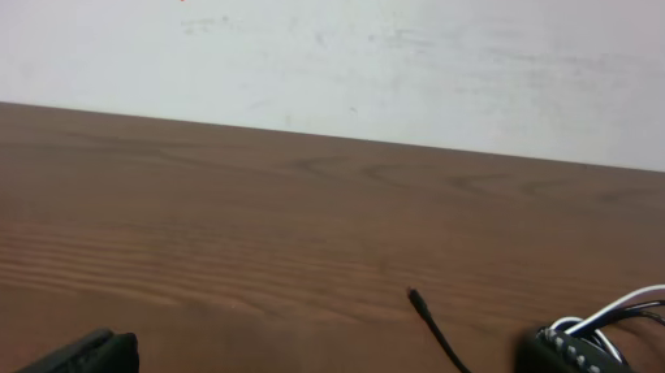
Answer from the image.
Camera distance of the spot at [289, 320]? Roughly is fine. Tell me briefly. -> From the viewpoint of this photo, the spot at [289, 320] is 0.31 m away.
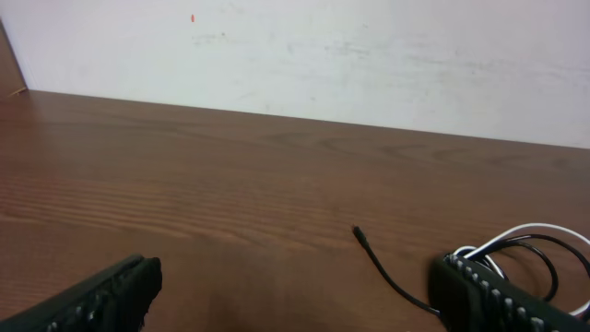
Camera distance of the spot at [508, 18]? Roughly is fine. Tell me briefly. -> From the viewpoint of this photo, the spot at [508, 18] is 0.49 m away.
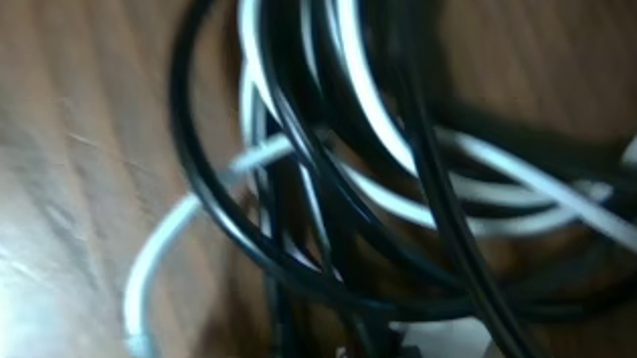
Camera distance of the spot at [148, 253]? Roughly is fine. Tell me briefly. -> From the viewpoint of this photo, the spot at [148, 253] is 0.13 m away.
